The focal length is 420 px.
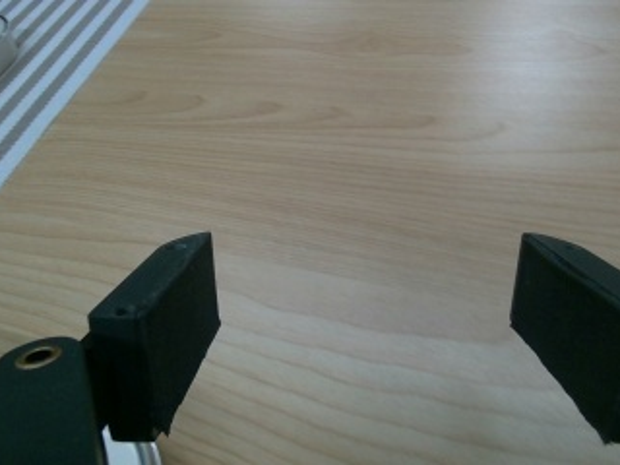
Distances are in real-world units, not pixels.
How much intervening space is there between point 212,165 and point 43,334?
107 mm

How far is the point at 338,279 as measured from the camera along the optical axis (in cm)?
17.2

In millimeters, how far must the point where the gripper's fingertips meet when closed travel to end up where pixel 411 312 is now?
58

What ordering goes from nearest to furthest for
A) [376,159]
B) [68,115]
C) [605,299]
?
[605,299] < [376,159] < [68,115]

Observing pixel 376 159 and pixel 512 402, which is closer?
pixel 512 402

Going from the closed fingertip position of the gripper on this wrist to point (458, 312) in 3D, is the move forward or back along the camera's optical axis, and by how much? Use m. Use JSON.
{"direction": "forward", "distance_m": 0.043}

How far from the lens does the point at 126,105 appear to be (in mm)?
261

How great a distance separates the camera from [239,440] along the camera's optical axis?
0.15 metres

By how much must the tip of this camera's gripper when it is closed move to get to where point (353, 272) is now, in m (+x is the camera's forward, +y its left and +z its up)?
(0.060, -0.004, -0.010)

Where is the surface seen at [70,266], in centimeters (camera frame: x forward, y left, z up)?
(20.2, 11.2, -1.6)

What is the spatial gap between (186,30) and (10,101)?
0.410ft

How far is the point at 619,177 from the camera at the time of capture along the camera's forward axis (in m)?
0.17

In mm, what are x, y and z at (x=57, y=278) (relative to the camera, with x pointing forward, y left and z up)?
(200, 117, -21)

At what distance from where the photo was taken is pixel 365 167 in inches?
7.88

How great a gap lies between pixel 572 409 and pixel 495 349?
29 mm

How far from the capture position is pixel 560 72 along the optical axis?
0.21 metres

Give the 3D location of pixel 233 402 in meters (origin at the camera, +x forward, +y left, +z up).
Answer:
(0.154, 0.028, -0.062)

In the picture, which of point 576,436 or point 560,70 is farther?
point 560,70

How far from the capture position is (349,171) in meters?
0.20

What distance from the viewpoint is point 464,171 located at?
189 millimetres

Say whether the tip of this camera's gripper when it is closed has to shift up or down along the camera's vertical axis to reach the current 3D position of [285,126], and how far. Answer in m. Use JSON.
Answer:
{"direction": "up", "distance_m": 0.063}

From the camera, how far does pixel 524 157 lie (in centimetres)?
18.6

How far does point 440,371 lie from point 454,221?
0.06 metres

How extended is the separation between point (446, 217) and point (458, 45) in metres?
0.12

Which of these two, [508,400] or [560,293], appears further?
[508,400]

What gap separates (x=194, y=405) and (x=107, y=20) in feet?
0.98

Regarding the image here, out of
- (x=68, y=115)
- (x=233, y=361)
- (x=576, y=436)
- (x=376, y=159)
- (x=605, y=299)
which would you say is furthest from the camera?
(x=68, y=115)
